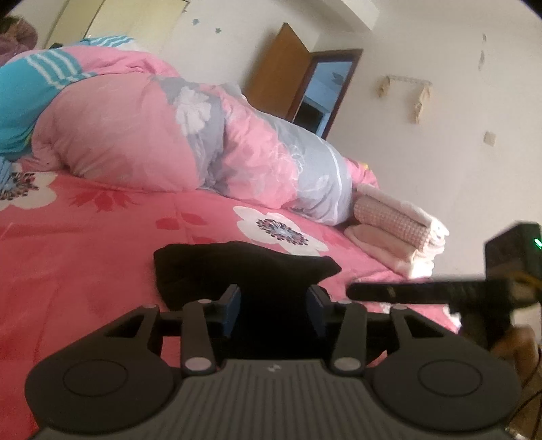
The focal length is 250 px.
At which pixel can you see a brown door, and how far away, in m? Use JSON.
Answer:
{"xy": [281, 71], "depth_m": 2.348}

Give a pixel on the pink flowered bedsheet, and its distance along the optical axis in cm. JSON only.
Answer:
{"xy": [85, 237], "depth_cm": 26.5}

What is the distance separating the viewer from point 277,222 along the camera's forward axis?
67.8 cm

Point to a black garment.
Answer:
[244, 267]

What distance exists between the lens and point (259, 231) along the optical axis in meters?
0.57

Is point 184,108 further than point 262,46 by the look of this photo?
No

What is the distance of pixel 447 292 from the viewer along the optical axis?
0.509 ft

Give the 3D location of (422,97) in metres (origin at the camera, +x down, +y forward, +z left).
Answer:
(-1.034, 1.494, -1.145)

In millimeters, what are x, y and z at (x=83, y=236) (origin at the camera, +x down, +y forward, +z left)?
(4, 265, 247)

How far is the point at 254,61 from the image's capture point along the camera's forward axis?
236.2cm

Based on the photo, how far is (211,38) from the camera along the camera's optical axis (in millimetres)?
2021

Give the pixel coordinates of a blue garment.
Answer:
(20,101)

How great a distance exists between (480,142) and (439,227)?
120.5 centimetres

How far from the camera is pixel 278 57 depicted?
2.20m

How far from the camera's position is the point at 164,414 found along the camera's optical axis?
1.53 inches

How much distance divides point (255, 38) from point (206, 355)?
3084 mm

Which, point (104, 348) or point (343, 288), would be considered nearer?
point (104, 348)

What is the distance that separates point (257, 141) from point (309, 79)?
102.95 inches

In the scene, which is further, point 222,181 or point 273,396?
point 222,181

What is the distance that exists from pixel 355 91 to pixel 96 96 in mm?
2303

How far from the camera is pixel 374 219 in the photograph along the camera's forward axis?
0.76 meters
